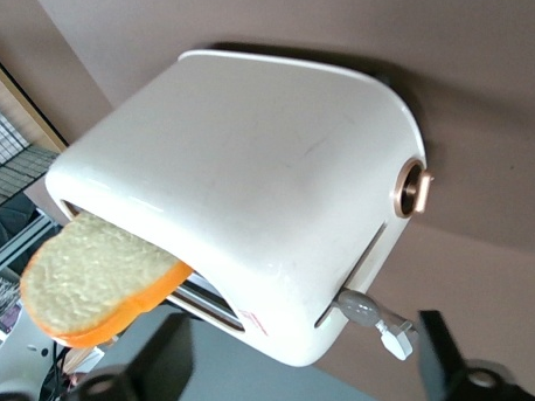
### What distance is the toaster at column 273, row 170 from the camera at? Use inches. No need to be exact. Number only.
9

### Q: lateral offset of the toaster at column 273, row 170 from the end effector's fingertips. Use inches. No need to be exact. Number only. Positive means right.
-1

